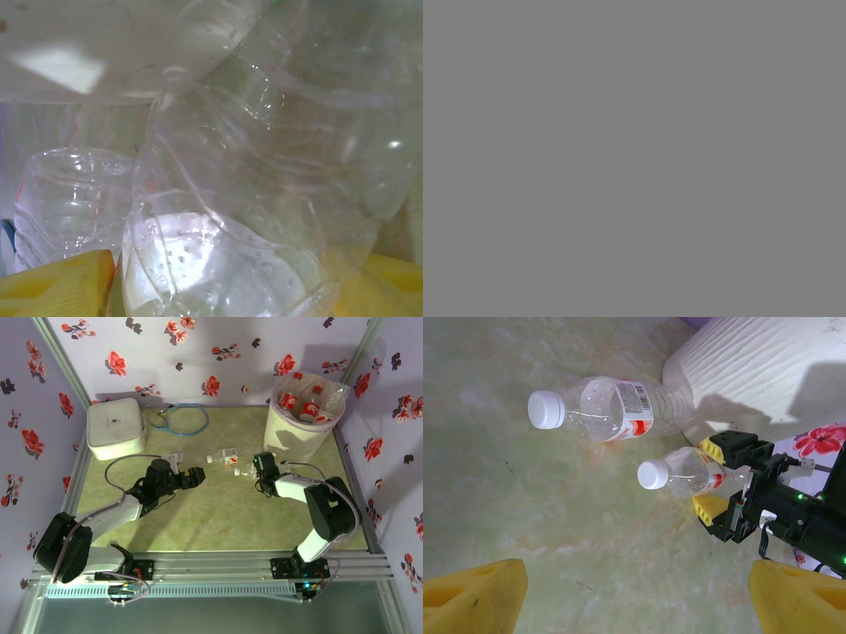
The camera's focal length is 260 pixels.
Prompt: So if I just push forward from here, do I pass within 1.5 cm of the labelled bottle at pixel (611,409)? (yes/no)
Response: no

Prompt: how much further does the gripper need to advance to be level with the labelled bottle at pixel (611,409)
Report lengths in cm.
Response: roughly 17.4 cm

